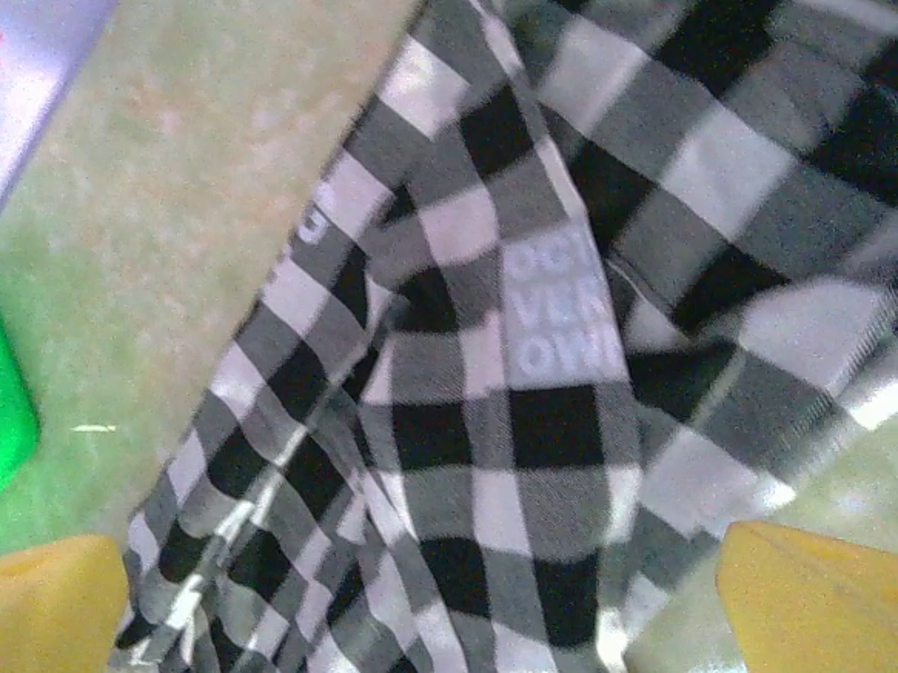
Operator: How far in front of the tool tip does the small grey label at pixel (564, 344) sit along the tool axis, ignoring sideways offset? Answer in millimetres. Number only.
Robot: 160
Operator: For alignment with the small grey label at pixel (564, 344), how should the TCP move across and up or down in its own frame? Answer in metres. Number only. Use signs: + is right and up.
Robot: 0.064, -0.044
